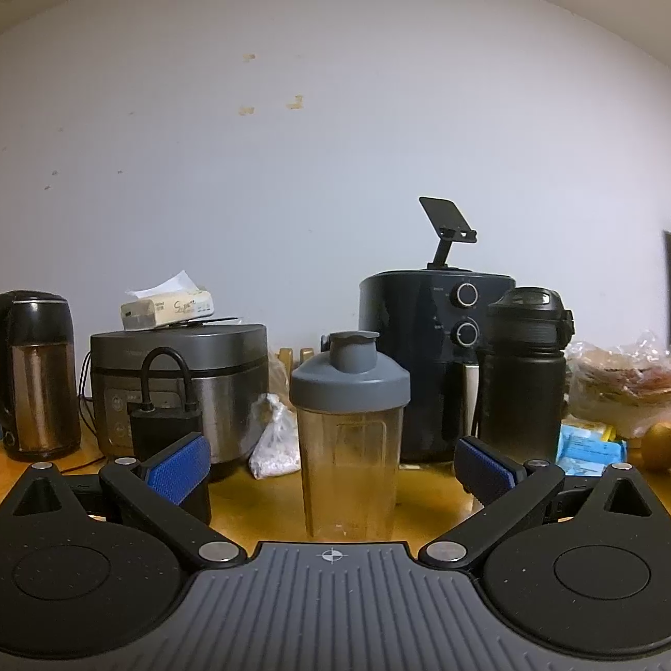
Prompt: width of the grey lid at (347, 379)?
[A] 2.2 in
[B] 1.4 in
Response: [A] 2.2 in

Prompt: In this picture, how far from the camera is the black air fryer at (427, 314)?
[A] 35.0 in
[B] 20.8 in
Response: [B] 20.8 in

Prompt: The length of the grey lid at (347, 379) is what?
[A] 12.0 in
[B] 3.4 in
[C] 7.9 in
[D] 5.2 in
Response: [B] 3.4 in

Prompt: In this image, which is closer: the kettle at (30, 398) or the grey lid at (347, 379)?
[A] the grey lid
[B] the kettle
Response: [A] the grey lid

